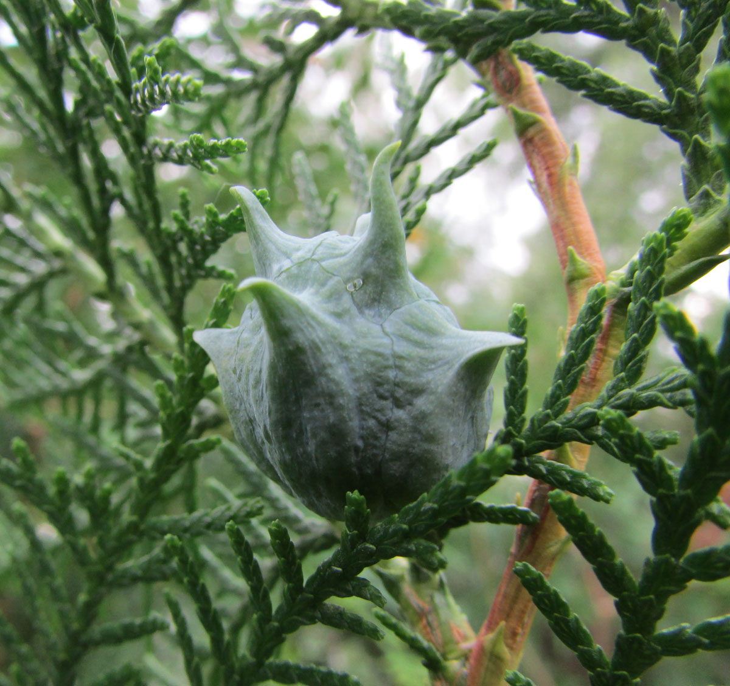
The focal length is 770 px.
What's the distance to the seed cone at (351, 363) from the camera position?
The seed cone at (351, 363) sits about 4.2 cm away.
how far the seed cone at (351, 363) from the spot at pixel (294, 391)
That's roughly 0.4 cm.
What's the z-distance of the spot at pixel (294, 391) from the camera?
Estimated at 4.2 cm.
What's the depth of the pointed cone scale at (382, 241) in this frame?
Around 4.3 cm.
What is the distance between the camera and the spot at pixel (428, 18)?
6.2 cm.
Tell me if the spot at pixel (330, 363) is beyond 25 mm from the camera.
yes
